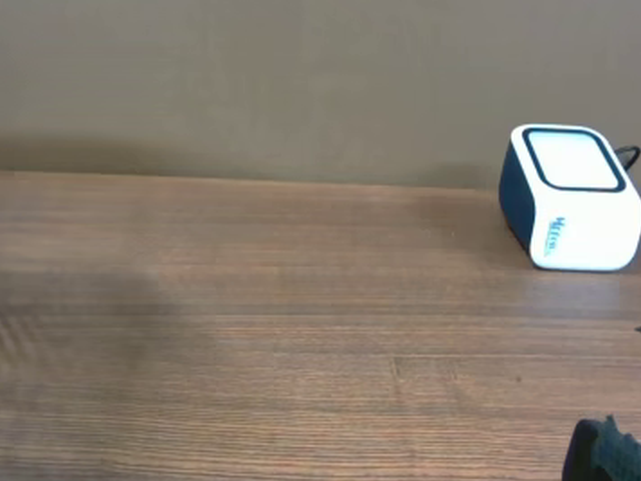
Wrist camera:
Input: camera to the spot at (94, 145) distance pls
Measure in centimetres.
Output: About 60.3 centimeters from the camera.
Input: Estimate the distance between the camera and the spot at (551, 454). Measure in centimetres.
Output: Depth: 32.7 centimeters.
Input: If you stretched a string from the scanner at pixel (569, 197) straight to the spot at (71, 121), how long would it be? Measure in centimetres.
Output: Close to 47.7 centimeters.
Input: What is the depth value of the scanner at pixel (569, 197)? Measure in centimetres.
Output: Approximately 48.2 centimeters.
